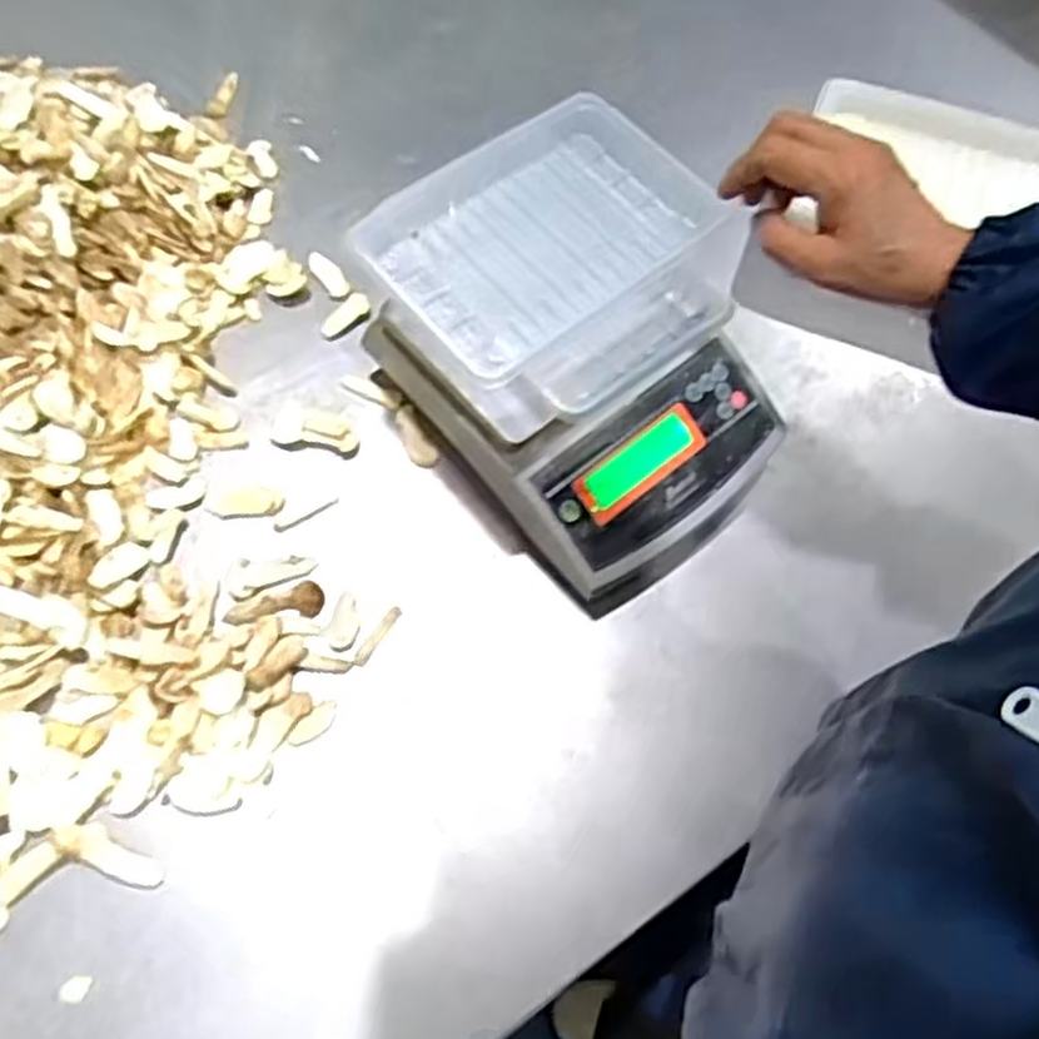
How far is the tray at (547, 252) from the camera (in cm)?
59.3
